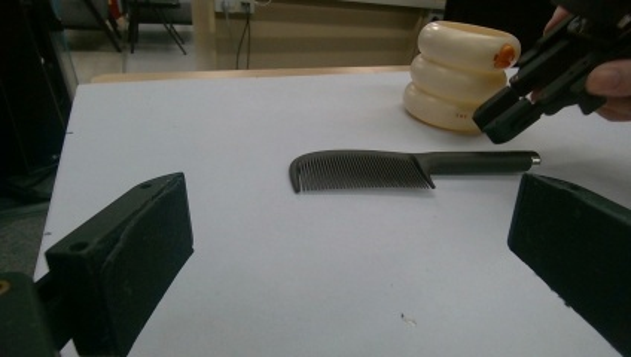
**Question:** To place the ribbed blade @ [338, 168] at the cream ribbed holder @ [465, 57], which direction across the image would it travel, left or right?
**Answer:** right

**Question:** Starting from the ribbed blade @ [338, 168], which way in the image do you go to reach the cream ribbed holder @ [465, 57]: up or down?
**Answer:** up

